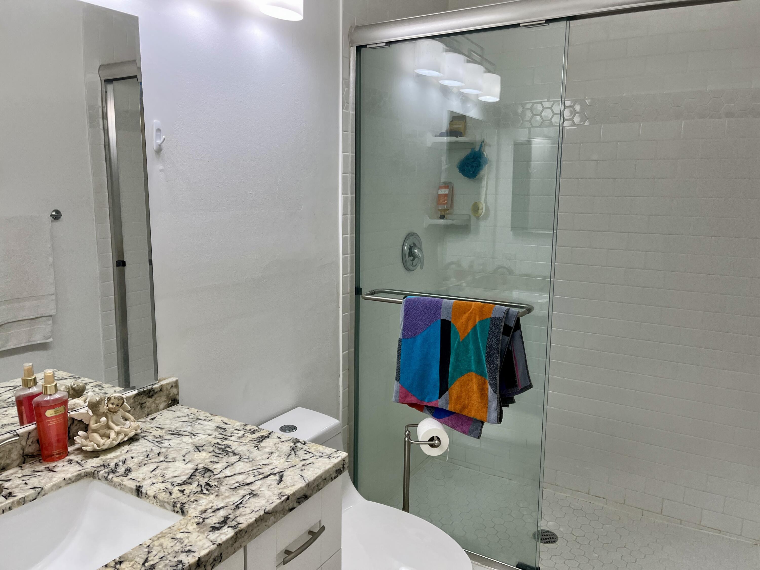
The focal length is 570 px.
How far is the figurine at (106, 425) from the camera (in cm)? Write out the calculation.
Endpoints: (72, 416), (133, 416)
Physical span: about 13.9 cm
Apparent span = 133 - 72 = 61 px
Depth = focal length * physical span / apparent span = 570 * 13.9 / 61 = 129.9 cm
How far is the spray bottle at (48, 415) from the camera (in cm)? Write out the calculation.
Endpoints: (50, 369), (50, 461)
Physical span: about 20.0 cm
Apparent span = 461 - 369 = 92 px
Depth = focal length * physical span / apparent span = 570 * 20.0 / 92 = 123.9 cm
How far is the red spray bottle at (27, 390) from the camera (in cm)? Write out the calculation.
Endpoints: (32, 365), (19, 424)
Physical span: about 13.6 cm
Apparent span = sqrt((32 - 19)^2 + (424 - 365)^2) = 60 px
Depth = focal length * physical span / apparent span = 570 * 13.6 / 60 = 129.2 cm
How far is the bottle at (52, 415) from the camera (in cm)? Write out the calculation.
Endpoints: (50, 369), (50, 462)
Physical span: about 20.1 cm
Apparent span = 462 - 369 = 93 px
Depth = focal length * physical span / apparent span = 570 * 20.1 / 93 = 123.2 cm
